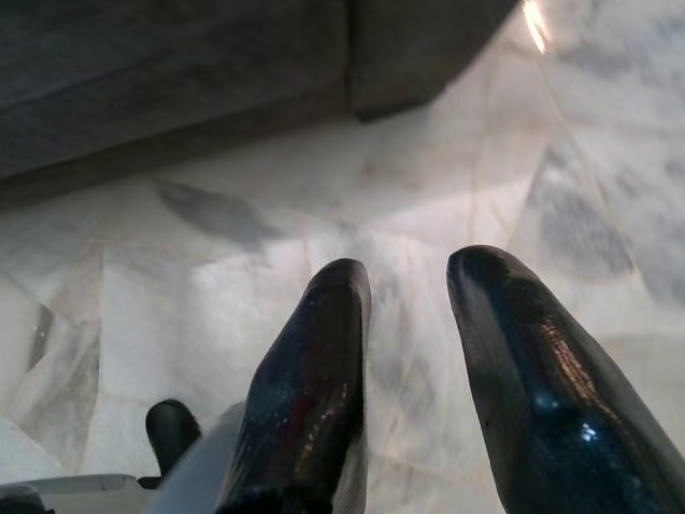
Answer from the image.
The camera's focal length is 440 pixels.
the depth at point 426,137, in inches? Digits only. 27.7
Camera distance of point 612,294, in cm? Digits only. 65.5
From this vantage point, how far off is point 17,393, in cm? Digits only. 65.8
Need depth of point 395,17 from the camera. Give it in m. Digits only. 0.391
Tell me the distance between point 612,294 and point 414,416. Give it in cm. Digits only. 35.5
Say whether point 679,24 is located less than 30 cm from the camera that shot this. no
